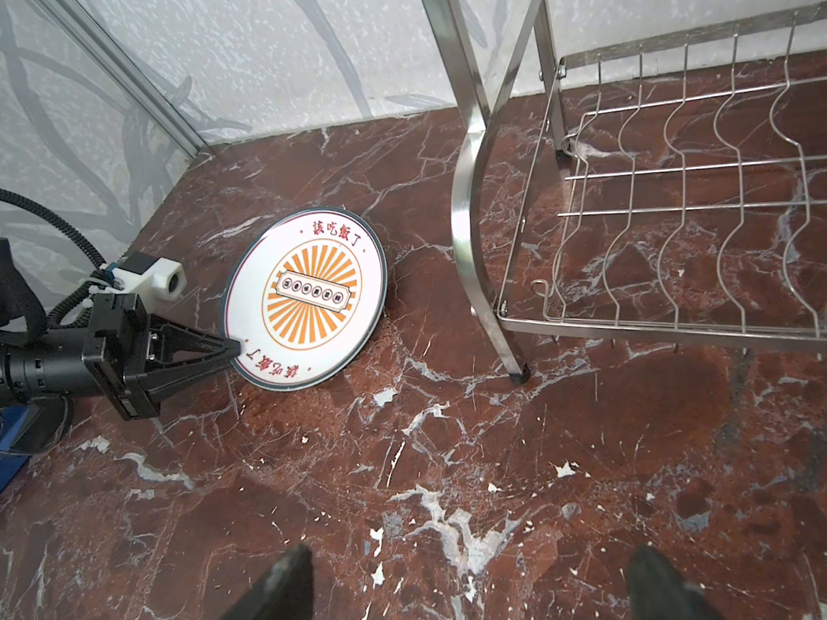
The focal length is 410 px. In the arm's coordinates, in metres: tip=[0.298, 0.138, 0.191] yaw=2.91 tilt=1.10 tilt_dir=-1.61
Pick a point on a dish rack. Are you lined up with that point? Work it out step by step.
Dish rack: pixel (819, 201)
Spot straight below the gripper: (567, 601)
Offset right in the picture ≈ 0.217 m
Offset up in the picture ≈ 0.230 m
Picture right, in the arm's axes = (cos(yaw), sin(yaw)) = (cos(2.91), sin(2.91)) = (-0.973, 0.230)
Picture up, in the arm's axes = (-sin(yaw), cos(yaw)) = (-0.230, -0.973)
Move = offset right × picture right + offset up × picture up = 0.217 × (-0.973, 0.230) + 0.230 × (-0.230, -0.973) = (-0.264, -0.174) m
New position = tip + move = (0.298, 0.138) + (-0.264, -0.174) = (0.034, -0.036) m
Length of the move = √((-0.264)² + (-0.174)²) = 0.316 m
Lined up (within 0.02 m)? 0.316 ≥ 0.02, so no
